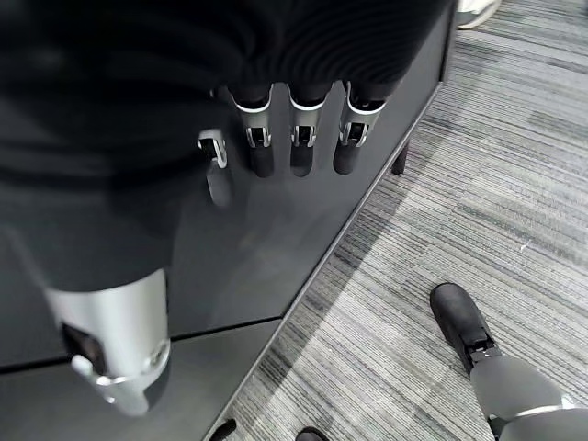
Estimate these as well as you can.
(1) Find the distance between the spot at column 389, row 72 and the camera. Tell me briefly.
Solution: The camera sees the spot at column 389, row 72 at a depth of 7.6 cm.
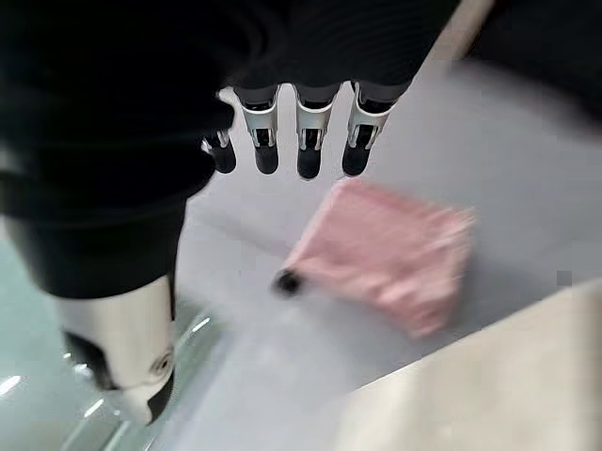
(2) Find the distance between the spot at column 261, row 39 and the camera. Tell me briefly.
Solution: The camera sees the spot at column 261, row 39 at a depth of 5.6 cm.
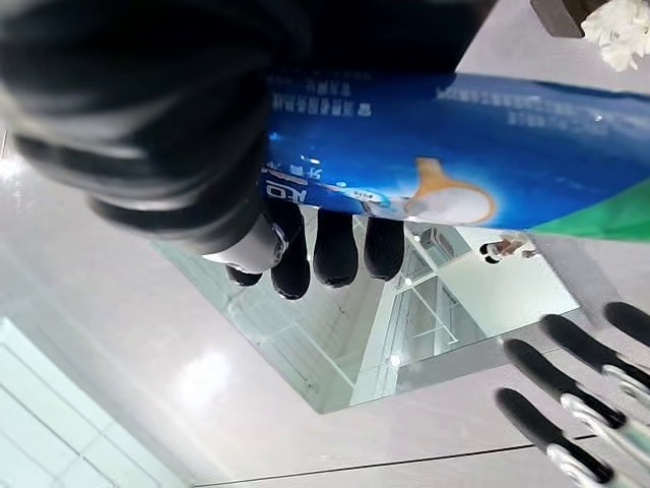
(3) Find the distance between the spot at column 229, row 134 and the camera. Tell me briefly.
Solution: The camera sees the spot at column 229, row 134 at a depth of 6.8 cm.
